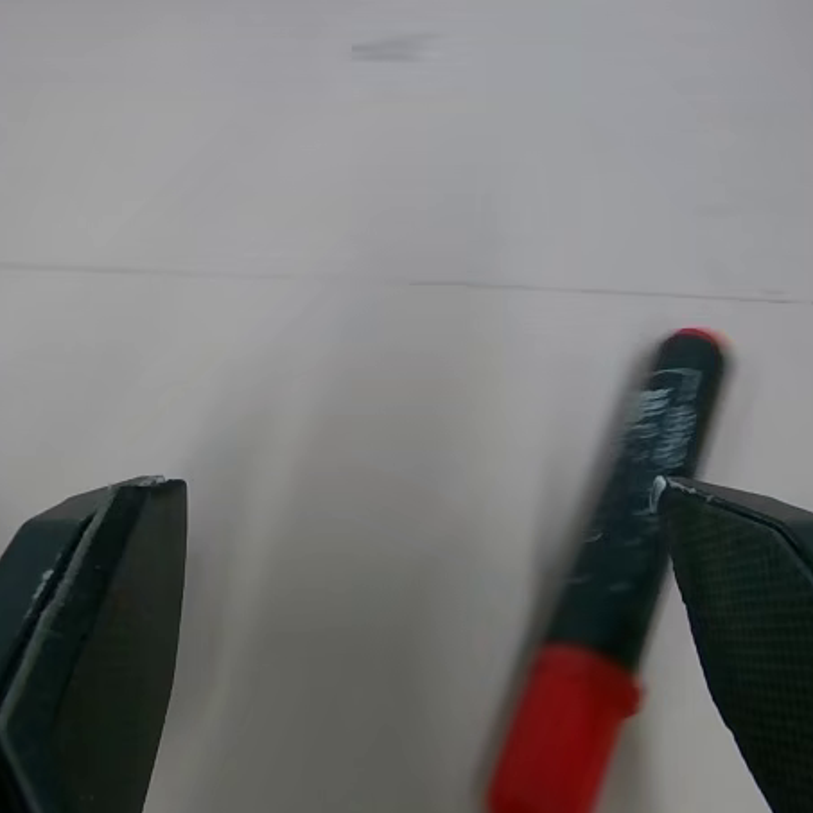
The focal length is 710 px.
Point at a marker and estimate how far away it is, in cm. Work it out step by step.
Location: (580, 690)
Endpoints: (567, 576), (654, 608)
Apparent span = √((654 − 567)² + (608 − 576)²) = 93 px
True span ≈ 1.6 cm
Distance from the camera = focal length × true span ÷ apparent span = 710 × 1.6 ÷ 93 = 12.2 cm
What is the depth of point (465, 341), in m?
0.18
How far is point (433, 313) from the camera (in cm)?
19.2
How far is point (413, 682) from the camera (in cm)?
12.9
